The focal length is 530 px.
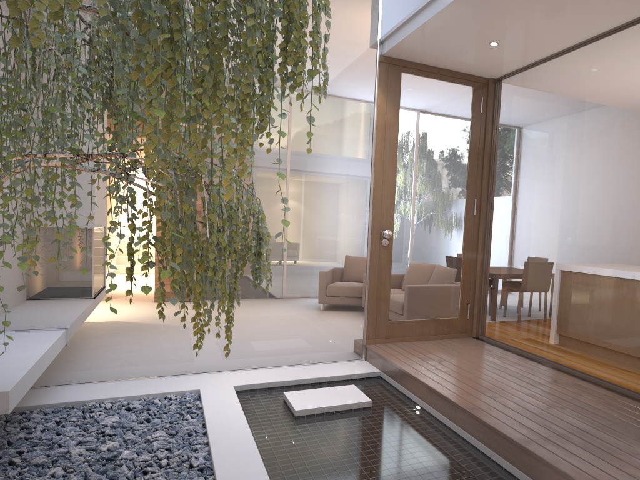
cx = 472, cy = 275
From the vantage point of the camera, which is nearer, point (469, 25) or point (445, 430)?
point (445, 430)

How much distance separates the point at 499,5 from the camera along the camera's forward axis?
3.35 meters

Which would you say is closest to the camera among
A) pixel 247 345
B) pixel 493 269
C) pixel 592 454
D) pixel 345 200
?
pixel 592 454

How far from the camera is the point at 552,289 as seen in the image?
13.7ft

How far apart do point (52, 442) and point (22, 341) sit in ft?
2.70

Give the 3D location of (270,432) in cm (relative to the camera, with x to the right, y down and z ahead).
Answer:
(-113, 91, 305)

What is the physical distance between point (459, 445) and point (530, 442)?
0.54m

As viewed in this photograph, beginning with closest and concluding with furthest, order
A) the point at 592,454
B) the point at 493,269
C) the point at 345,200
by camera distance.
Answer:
the point at 592,454 → the point at 345,200 → the point at 493,269

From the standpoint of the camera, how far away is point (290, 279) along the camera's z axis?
4.23 m

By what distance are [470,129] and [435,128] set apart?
37cm

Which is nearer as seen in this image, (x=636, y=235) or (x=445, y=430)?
(x=445, y=430)

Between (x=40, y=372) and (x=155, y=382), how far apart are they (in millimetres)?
922

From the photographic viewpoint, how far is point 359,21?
4289 mm

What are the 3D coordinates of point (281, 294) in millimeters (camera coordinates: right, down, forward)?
(-1488, 153, 4203)

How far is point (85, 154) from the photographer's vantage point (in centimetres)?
135

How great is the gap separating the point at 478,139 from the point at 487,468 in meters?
3.18

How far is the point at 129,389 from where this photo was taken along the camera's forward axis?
3542mm

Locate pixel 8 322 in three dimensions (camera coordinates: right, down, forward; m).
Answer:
(-1.95, 0.20, 2.24)

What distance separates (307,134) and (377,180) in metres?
3.06

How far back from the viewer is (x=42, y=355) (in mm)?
2867

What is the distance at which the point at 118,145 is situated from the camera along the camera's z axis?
6.37 ft

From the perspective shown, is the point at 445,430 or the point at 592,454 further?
the point at 445,430

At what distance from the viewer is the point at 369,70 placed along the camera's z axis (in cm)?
437
